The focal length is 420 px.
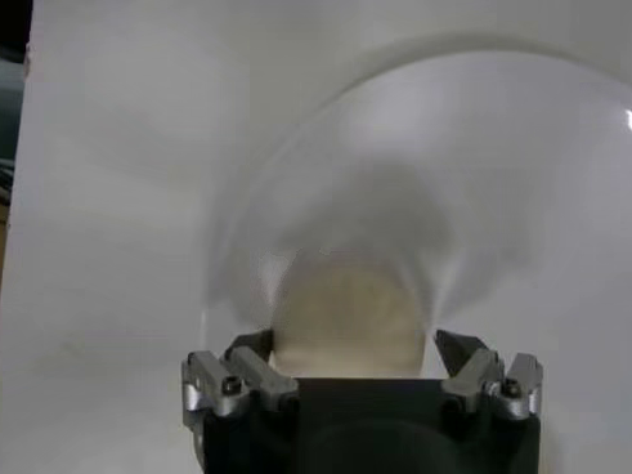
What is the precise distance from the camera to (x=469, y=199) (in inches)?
9.26

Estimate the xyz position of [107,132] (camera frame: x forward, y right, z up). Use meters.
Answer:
(0.246, -0.119, 0.060)

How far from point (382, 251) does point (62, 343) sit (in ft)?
0.62

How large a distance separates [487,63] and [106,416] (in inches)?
11.31

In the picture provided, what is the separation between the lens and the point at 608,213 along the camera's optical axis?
23.1 cm

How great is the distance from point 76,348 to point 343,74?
21.8cm

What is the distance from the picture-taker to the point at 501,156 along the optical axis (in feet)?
0.76

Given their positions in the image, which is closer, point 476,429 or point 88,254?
point 476,429

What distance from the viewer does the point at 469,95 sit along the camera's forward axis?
224 mm

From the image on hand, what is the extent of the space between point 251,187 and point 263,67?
74 mm

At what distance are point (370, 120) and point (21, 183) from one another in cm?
20.0

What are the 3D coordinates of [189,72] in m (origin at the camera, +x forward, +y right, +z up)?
(0.245, -0.072, 0.094)

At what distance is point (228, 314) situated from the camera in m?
0.23

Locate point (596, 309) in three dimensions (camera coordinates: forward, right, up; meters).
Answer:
(0.235, 0.163, -0.042)

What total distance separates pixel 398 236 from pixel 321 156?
62 mm

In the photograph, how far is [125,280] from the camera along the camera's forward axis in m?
0.24

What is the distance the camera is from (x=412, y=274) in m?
0.24

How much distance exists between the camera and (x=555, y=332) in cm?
23.6

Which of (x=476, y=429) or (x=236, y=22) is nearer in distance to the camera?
(x=476, y=429)

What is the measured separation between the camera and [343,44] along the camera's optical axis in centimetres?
24.3
